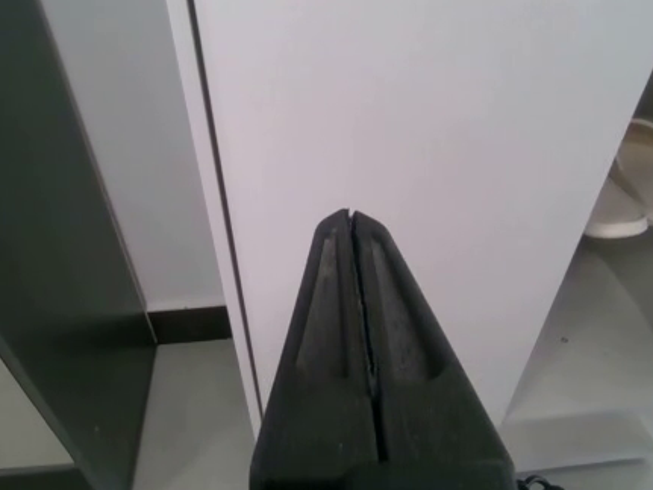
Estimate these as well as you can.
Comparing pixel (652,420) with pixel (532,149), the nearer to the camera is pixel (532,149).
The depth of pixel (138,17) exceeds that of pixel (540,223) by 13.8 centimetres.
The range from the camera to pixel (538,258) is 35.0 centimetres.
From the viewpoint of this photo, pixel (262,59) is 24.5 centimetres away.
Measured from the camera, pixel (461,129) is 28.0 centimetres away.
Measured point to point, pixel (532,149) and pixel (461,129) are 4.8 centimetres apart.
The straight-line distance between pixel (540,223) and pixel (538,258) is 3.2 centimetres.
